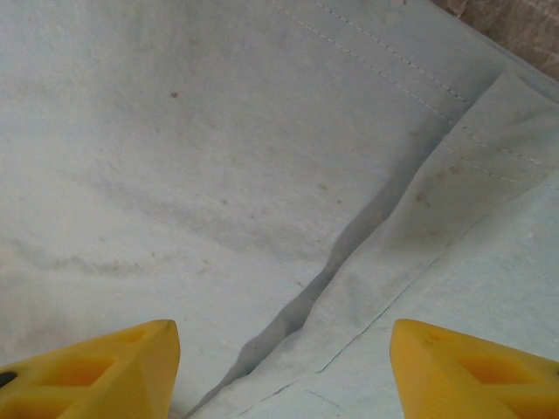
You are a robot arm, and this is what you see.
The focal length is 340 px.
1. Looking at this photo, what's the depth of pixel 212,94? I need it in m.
0.124 m
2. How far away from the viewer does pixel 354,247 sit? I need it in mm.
130 mm
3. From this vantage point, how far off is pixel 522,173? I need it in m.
0.096 m
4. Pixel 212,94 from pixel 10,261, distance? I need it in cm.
22.5 cm
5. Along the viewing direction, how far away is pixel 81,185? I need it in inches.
6.9 in
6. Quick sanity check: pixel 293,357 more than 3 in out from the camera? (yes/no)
yes
